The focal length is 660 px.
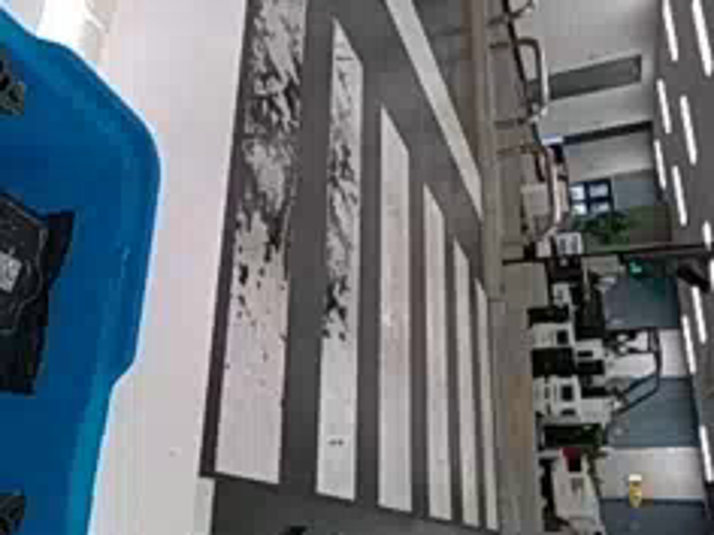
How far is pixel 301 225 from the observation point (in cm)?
251.5

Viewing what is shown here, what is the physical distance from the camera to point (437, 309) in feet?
14.140

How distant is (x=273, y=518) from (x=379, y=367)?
1.225 meters

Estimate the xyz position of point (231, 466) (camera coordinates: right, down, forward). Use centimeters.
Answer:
(-36.0, 57.2, 182.2)

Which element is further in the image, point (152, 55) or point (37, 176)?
point (152, 55)

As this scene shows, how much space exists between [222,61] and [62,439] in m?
0.387

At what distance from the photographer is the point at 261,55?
238.6 cm

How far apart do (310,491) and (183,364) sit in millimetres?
1981

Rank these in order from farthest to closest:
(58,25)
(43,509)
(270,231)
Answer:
(270,231)
(58,25)
(43,509)

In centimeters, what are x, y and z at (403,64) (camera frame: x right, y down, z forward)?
(27.8, -128.9, 433.4)

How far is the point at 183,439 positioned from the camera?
0.430 metres

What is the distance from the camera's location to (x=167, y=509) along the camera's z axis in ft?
1.334

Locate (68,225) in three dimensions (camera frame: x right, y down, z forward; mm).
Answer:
(-133, -20, 288)

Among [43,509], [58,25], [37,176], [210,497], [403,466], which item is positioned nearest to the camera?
[43,509]

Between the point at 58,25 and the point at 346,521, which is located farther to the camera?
the point at 346,521

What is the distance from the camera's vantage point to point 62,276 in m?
0.281

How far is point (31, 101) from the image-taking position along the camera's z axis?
272 mm

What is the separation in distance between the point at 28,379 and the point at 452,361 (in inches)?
173.05

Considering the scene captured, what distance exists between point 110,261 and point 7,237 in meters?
0.045

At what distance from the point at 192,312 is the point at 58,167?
184 mm

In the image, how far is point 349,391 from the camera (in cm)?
274.0

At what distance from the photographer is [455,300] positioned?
15.890 ft

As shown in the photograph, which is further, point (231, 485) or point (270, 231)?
point (270, 231)
